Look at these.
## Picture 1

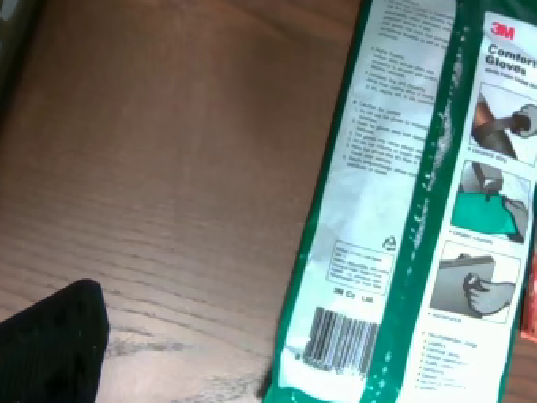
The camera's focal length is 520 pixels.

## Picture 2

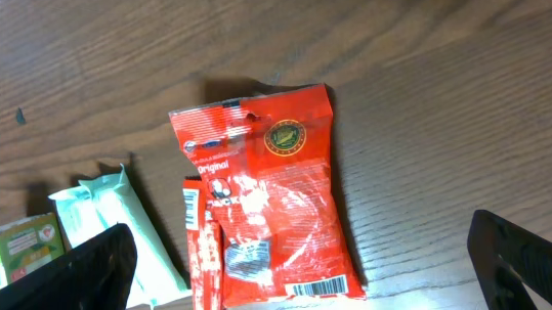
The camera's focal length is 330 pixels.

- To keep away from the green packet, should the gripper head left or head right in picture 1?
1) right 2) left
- 2) left
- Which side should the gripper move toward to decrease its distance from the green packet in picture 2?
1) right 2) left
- 2) left
